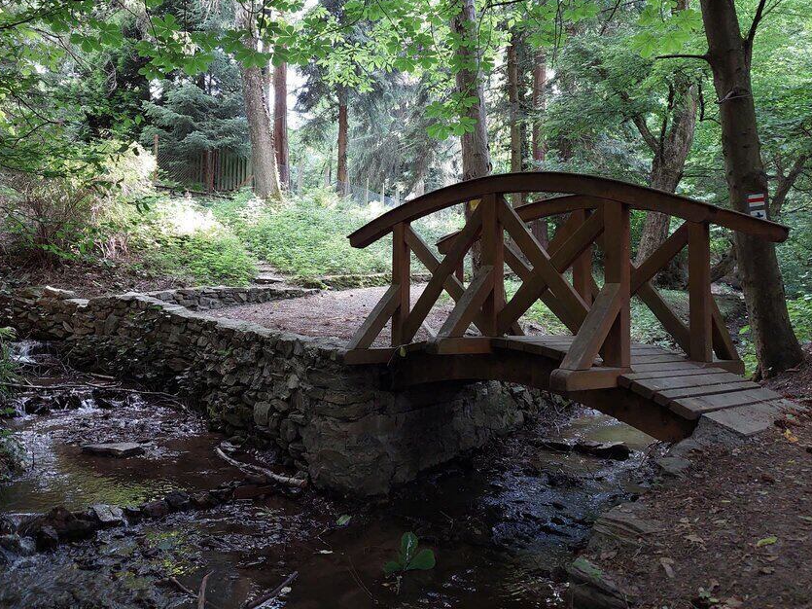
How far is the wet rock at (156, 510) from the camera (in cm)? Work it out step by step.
Edge pixels: (141, 514), (168, 506)
Real size ~ 21.8 cm
Apparent size = sqrt((168 - 141)**2 + (514 - 506)**2) = 28 px
Focal length ~ 560 px
Distance from the camera = focal length * real size / apparent size = 560 * 21.8 / 28 = 436.0 cm
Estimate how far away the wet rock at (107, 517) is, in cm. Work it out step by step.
Edge pixels: (89, 514), (122, 510)
Real size ~ 25.1 cm
Apparent size = sqrt((122 - 89)**2 + (514 - 510)**2) = 33 px
Distance from the camera = focal length * real size / apparent size = 560 * 25.1 / 33 = 425.9 cm
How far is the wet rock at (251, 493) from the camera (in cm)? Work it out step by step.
Edge pixels: (234, 493), (272, 491)
Real size ~ 32.9 cm
Apparent size = sqrt((272 - 234)**2 + (493 - 491)**2) = 38 px
Distance from the camera = focal length * real size / apparent size = 560 * 32.9 / 38 = 484.8 cm
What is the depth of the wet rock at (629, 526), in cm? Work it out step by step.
Edge pixels: (594, 523), (661, 530)
Real size ~ 32.8 cm
Apparent size = sqrt((661 - 594)**2 + (530 - 523)**2) = 67 px
Distance from the camera = focal length * real size / apparent size = 560 * 32.8 / 67 = 274.1 cm
